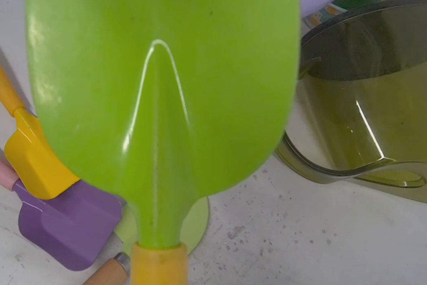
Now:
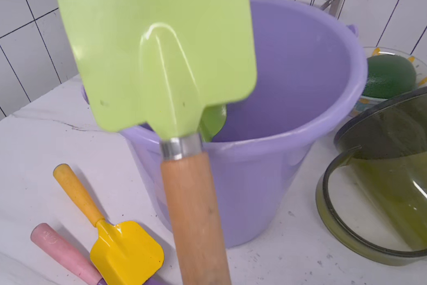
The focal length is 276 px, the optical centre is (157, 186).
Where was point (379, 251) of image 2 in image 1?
[311, 167]
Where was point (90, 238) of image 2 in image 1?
[3, 130]
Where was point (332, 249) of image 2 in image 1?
[268, 164]
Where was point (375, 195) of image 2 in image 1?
[319, 114]
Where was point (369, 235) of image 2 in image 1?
[305, 152]
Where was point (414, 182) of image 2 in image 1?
[358, 104]
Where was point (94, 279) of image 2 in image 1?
[9, 179]
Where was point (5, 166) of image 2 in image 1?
out of view
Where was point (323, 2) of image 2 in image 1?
out of view
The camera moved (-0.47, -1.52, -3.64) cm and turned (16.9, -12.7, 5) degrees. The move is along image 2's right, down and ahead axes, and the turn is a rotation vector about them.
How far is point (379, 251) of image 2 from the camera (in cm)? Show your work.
Match in image 1: (311, 167)
Lens distortion: small, but non-square pixels can throw off triangulation
Estimated depth ≈ 24.4 cm
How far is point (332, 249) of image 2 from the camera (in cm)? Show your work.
Match in image 1: (268, 164)
Lens distortion: small, but non-square pixels can throw off triangulation
Estimated depth ≈ 30.1 cm
